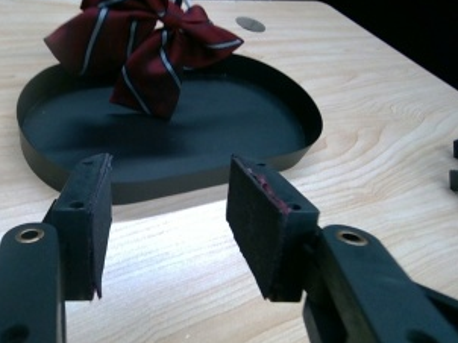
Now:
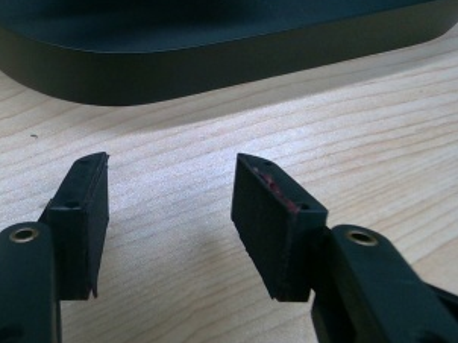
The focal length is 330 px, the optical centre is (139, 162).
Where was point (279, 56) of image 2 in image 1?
[200, 181]
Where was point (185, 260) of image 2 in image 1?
[147, 292]
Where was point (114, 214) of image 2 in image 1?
[109, 267]
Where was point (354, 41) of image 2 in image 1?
hidden
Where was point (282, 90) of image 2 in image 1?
[203, 198]
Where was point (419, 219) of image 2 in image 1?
hidden
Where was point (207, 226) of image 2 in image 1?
[158, 274]
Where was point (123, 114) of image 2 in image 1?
[114, 210]
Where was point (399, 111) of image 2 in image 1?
hidden
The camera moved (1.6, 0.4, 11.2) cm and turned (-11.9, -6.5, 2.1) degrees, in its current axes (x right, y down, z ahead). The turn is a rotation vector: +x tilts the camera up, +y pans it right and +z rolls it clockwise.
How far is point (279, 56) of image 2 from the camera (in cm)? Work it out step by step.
In image 1: (200, 181)
Lens distortion: small
With the camera's turn undone = (200, 181) rotated by (11.9, 6.5, -2.1) degrees = (240, 108)
Parallax in y = 108 - 56 = 52 px
Pixels from centre = 108 - 162 = -54 px
Depth = (focal length * move down - pixels from centre * move ahead) / parallax = (330 * 0.4 - (-54) * 11.2) / 52 = (132 - (-604.8)) / 52 = 736.8 / 52 = 14.2 cm
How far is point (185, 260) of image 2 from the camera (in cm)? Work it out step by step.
In image 1: (147, 292)
Lens distortion: small
With the camera's turn undone = (147, 292) rotated by (11.9, 6.5, -2.1) degrees = (187, 218)
Parallax in y = 218 - 260 = -42 px
Pixels from centre = 218 - 162 = 56 px
Depth = (focal length * move down - pixels from centre * move ahead) / parallax = (330 * 0.4 - 56 * 11.2) / (-42) = (132 - 627.2) / (-42) = -495.2 / (-42) = 11.8 cm
